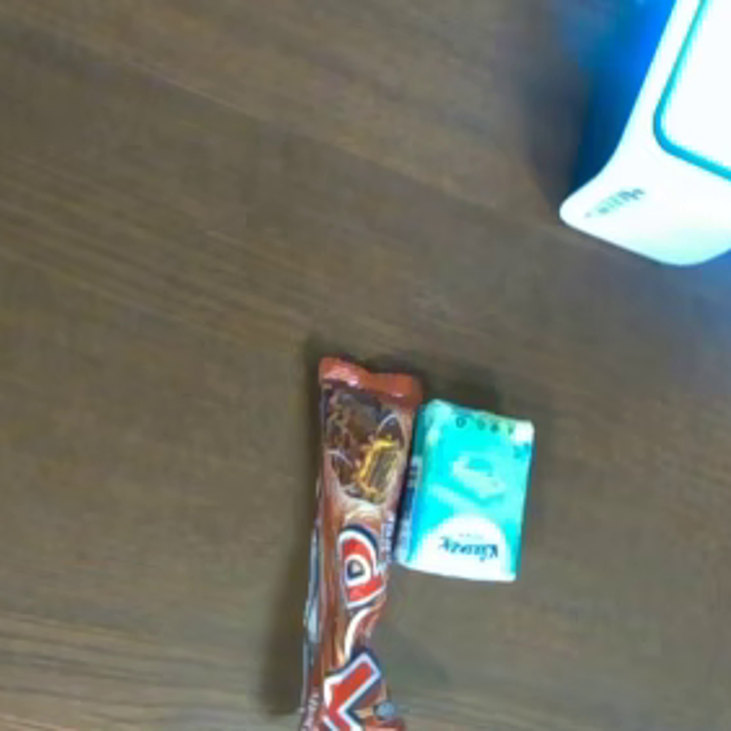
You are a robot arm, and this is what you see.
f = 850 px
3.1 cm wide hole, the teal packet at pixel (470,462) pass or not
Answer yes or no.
no
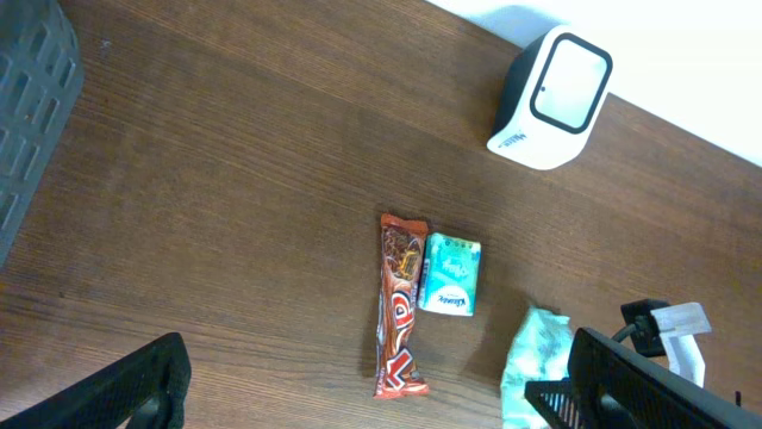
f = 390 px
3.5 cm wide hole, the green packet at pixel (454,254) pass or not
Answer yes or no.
no
